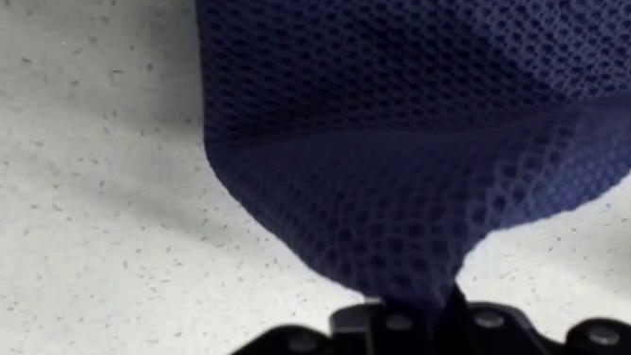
> What's the depth of the cloth at pixel (472, 27) in this frame?
A. 105 centimetres
B. 64 centimetres
C. 38 centimetres
D. 23 centimetres
D.
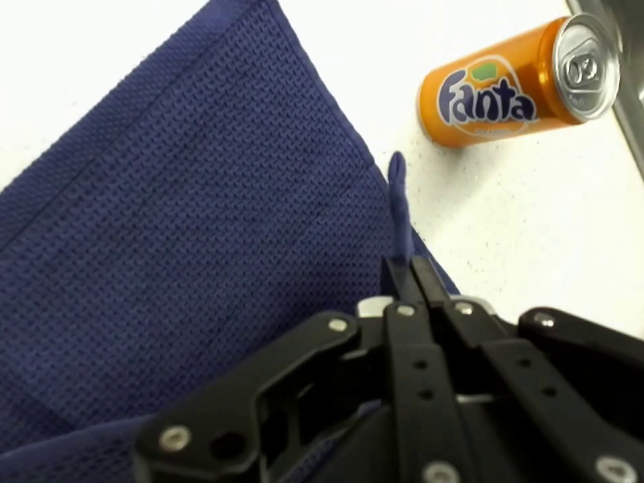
> What's the depth of the orange Fanta can at pixel (481, 94) in this frame?
A. 28 centimetres
B. 14 centimetres
A.
